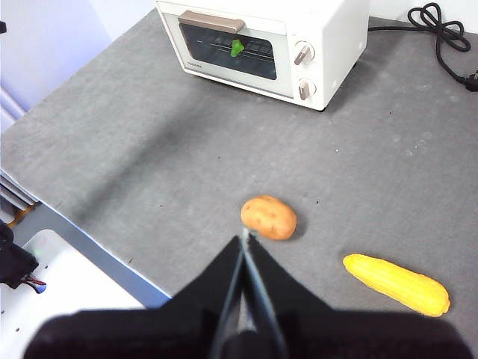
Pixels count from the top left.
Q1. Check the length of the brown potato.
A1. About 87 millimetres.

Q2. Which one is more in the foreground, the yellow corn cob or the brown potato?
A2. The yellow corn cob.

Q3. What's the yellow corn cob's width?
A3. About 40 millimetres.

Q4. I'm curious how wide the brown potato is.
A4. About 60 millimetres.

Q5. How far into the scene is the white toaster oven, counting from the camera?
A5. About 544 millimetres.

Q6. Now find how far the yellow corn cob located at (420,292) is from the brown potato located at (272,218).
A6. About 211 millimetres.

